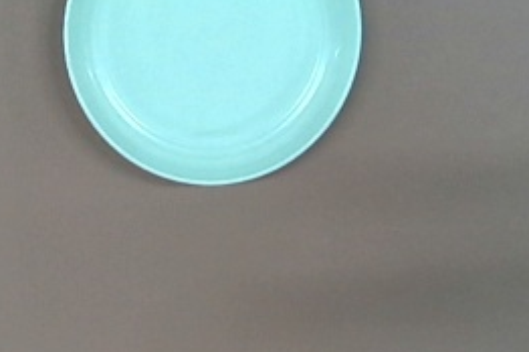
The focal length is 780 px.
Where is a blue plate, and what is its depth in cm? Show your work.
Location: (210, 7)
Endpoints: (65, 31), (360, 31)
Apparent size = 360 - 65 = 295 px
True size ≈ 19.6 cm
Distance = focal length * true size / apparent size = 780 * 19.6 / 295 = 51.8 cm
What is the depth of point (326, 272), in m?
0.596
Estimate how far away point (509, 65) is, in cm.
55.7
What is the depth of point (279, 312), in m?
0.604
